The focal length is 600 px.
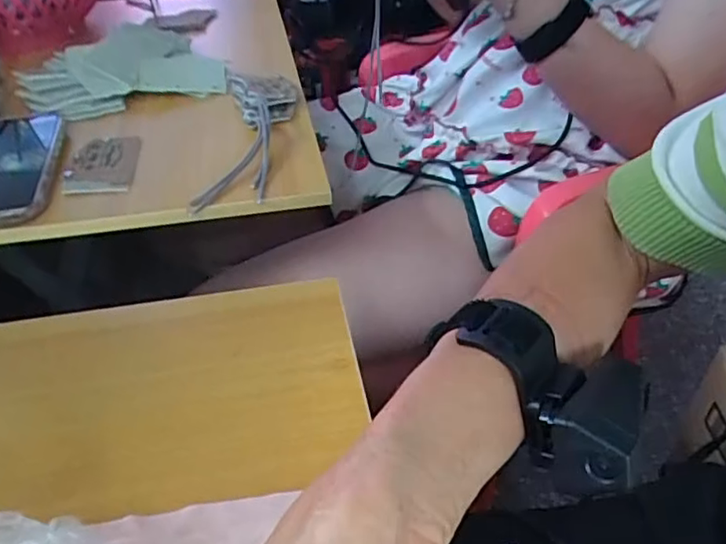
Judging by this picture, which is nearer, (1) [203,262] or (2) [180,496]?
(2) [180,496]

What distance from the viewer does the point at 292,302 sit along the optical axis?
0.43 m

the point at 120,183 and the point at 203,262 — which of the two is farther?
the point at 203,262

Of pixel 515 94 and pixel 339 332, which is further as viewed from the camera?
pixel 515 94

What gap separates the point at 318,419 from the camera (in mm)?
353

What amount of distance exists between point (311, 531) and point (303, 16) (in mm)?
875

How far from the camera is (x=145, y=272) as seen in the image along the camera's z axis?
2.396ft

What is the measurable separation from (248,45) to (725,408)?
70.9 centimetres

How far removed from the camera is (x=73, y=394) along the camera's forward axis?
1.206 ft

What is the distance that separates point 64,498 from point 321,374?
0.511 feet

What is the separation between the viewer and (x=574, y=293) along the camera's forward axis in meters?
0.29

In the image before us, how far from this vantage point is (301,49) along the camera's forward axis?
33.71 inches

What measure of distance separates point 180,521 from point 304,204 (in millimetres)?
259

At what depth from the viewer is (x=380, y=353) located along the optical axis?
0.61 metres

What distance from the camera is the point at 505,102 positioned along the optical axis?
0.64m

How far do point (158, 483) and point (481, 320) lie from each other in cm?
19.6

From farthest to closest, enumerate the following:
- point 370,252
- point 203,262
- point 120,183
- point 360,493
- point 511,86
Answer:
point 203,262, point 511,86, point 370,252, point 120,183, point 360,493

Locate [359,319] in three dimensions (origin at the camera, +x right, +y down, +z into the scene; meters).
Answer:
(-0.003, 0.047, 0.592)

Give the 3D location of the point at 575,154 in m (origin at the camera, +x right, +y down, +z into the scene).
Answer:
(0.218, -0.120, 0.620)

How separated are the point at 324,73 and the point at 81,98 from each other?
0.37m

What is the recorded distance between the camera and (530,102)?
0.62 meters

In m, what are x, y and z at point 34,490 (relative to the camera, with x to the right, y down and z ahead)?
(-0.176, 0.117, 0.322)

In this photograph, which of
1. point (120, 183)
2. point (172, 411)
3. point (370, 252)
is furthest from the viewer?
point (370, 252)
